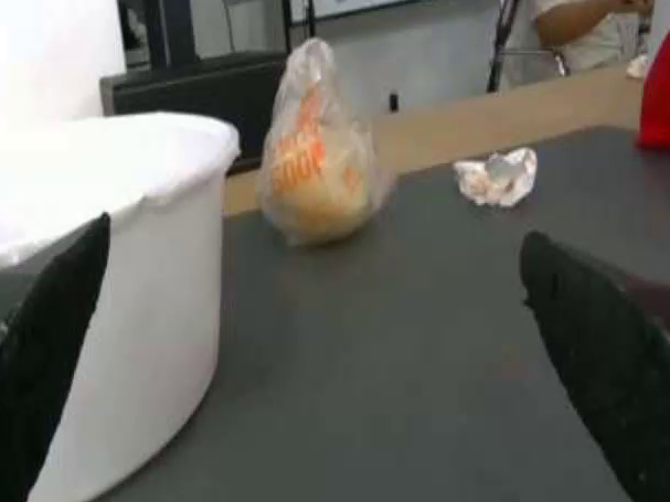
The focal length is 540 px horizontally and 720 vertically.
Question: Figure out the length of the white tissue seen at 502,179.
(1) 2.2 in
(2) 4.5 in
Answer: 1

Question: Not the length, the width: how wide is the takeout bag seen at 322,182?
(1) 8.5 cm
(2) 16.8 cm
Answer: 1

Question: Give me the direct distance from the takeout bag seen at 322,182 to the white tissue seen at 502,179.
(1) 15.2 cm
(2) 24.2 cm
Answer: 1

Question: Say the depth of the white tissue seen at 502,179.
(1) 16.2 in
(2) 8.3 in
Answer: 1

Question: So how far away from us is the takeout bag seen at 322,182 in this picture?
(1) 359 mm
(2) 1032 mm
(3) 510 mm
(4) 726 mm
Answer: 1

